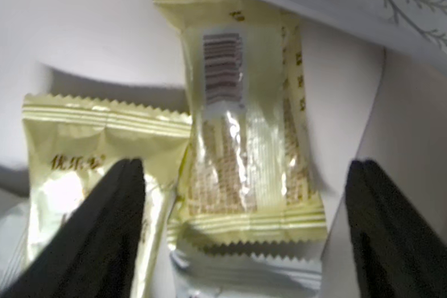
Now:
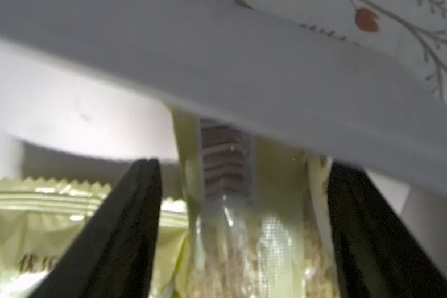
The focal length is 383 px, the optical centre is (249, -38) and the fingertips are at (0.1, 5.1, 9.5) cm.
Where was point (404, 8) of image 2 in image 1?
out of view
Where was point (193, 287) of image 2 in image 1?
[195, 179]
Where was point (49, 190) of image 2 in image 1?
[75, 105]
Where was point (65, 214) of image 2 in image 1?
[88, 125]
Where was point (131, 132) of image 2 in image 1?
[145, 60]
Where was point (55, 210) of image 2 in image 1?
[80, 121]
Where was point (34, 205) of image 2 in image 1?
[63, 117]
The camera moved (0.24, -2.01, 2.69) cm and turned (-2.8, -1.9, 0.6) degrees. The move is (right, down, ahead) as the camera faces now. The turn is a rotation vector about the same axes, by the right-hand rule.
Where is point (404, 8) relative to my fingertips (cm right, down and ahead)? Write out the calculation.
Match in image 1: out of view, so can't triangulate
Depth ≈ 11.5 cm
Right of the camera = (x - centre x) · depth / focal length = (404 - 249) · 11.5 / 383 = 4.7 cm
Down from the camera = (y - centre y) · depth / focal length = (8 - (-38)) · 11.5 / 383 = 1.4 cm
Offset = (right, down, depth) - fingertips = (4.7, 1.4, 11.5) - (0.1, 5.1, 9.5) = (4.6, -3.7, 2.0) cm
Would the fingertips close on that exact spot? no
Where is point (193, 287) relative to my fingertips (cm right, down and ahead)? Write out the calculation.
Match in image 1: (195, 179)
Lens distortion: small
With the camera's turn undone = (195, 179) rotated by (2.8, 1.9, -0.6) degrees = (211, 155)
Shift in y = 155 - 287 = -132 px
Pixels from centre = 155 - (-38) = 193 px
Depth = (focal length · move down - pixels from centre · move ahead) / shift = (383 · (-2.01) - 193 · 2.69) / (-132) = (-769.83 - 519.17) / (-132) = -1289 / (-132) = 9.8 cm
Right of the camera ≈ -1.4 cm
Down from the camera ≈ 7.8 cm
Offset = (right, down, depth) - fingertips = (-1.4, 7.8, 9.8) - (0.1, 5.1, 9.5) = (-1.5, 2.7, 0.3) cm
Would the fingertips close on that exact spot? no
